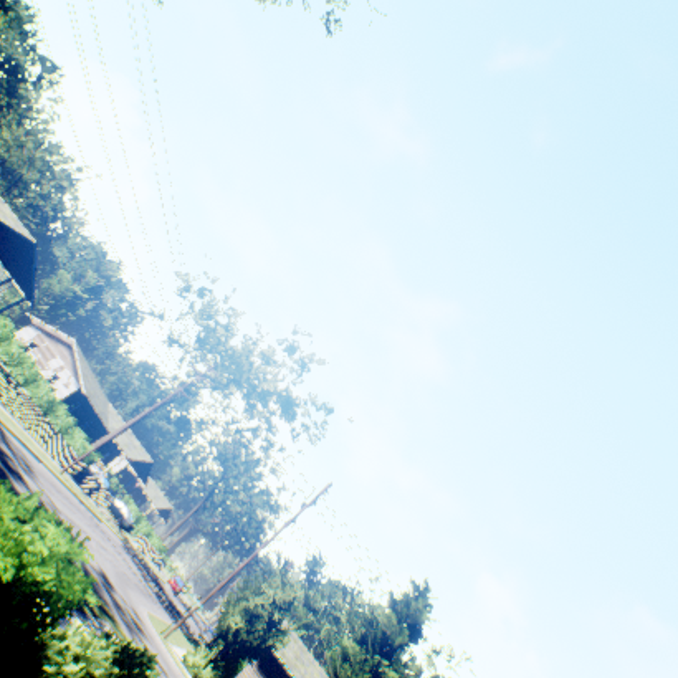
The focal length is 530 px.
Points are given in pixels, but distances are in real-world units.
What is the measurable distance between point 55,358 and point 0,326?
41.3 ft

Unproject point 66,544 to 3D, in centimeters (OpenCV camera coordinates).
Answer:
(-358, 267, 703)

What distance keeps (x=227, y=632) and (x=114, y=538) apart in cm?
1553

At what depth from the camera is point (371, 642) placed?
179 ft

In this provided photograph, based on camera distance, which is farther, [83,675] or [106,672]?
[106,672]

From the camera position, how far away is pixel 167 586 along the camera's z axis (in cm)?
6855

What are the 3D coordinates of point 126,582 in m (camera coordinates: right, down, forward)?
(-11.49, 12.99, 29.11)

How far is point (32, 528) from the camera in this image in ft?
18.9

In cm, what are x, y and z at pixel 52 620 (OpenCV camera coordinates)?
(-338, 328, 636)

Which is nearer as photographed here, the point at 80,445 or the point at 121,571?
the point at 121,571

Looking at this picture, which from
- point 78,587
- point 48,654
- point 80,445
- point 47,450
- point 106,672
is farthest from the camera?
point 80,445

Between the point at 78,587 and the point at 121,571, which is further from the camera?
the point at 121,571

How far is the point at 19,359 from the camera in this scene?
4266 centimetres

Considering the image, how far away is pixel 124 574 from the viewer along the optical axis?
31.1 meters

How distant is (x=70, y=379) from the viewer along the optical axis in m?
54.4

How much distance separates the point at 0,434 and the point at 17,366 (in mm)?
24097

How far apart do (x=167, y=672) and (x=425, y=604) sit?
40.2 metres

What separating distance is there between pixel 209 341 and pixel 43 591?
152ft

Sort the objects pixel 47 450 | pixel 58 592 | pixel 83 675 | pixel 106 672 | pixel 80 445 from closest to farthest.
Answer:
pixel 58 592, pixel 83 675, pixel 106 672, pixel 47 450, pixel 80 445

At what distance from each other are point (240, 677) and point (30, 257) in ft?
110

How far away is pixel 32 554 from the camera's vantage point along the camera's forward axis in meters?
5.27

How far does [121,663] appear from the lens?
1147 centimetres

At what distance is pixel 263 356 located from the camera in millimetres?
44885
